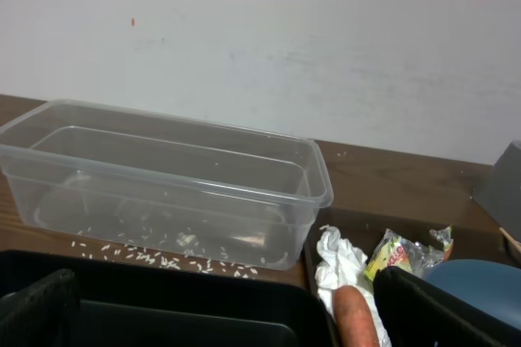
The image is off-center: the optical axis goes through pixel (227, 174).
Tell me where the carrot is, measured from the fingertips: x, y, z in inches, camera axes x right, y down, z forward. (4.0, 3.1, 6.3)
